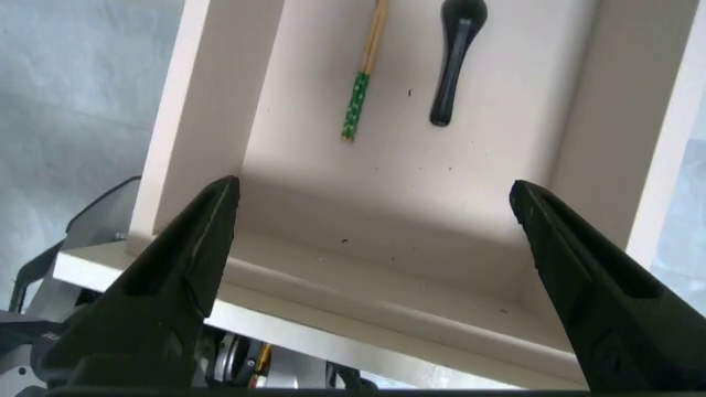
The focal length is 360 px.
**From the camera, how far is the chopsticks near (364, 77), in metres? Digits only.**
0.369

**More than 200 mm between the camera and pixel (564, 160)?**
Yes.

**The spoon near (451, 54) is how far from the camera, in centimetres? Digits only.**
34.5

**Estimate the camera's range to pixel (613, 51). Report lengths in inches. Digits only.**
11.7

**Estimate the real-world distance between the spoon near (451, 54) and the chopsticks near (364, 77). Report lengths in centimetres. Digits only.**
8.7

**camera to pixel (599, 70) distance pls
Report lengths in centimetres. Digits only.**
31.4

